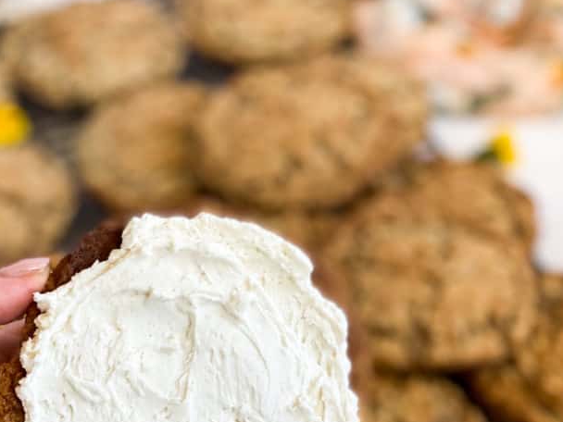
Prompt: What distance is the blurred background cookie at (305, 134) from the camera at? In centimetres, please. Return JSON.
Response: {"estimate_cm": 48}

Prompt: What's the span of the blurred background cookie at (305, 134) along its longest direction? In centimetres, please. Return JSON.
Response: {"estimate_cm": 8}

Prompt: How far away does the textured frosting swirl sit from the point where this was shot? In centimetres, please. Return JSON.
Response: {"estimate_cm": 28}

